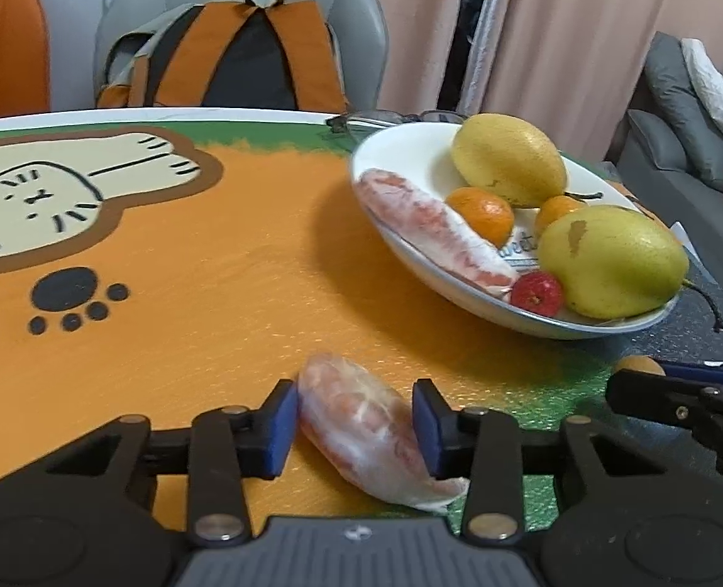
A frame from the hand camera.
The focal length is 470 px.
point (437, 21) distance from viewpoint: 130.2 centimetres
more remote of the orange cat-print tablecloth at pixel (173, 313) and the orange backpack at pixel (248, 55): the orange backpack
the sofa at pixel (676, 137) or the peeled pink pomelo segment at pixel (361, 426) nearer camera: the peeled pink pomelo segment
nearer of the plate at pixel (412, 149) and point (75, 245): point (75, 245)
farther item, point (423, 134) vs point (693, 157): point (693, 157)
